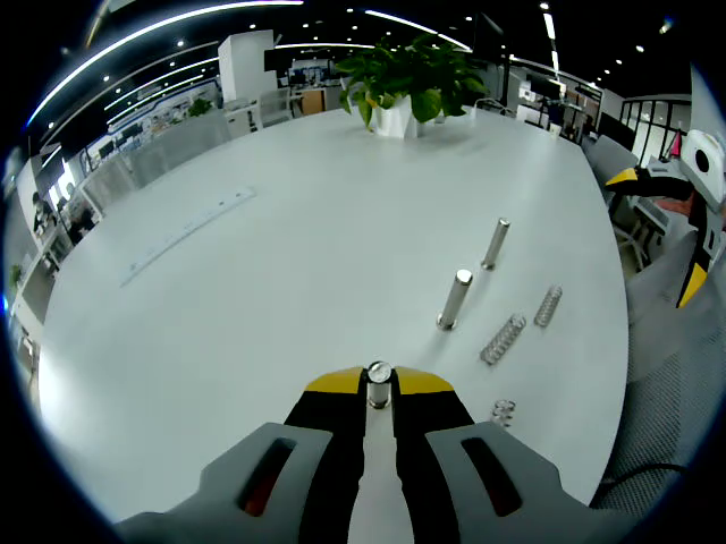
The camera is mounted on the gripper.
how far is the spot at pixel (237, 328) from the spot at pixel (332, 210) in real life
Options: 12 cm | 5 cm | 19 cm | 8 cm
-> 19 cm
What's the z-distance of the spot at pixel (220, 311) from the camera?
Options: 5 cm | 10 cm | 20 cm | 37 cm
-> 20 cm
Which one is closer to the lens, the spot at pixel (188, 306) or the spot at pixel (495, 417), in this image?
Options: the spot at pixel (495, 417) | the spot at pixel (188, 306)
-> the spot at pixel (495, 417)
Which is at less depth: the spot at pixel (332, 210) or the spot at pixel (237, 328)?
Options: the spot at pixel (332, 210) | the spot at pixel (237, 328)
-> the spot at pixel (237, 328)
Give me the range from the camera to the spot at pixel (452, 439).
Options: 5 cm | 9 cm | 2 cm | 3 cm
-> 5 cm
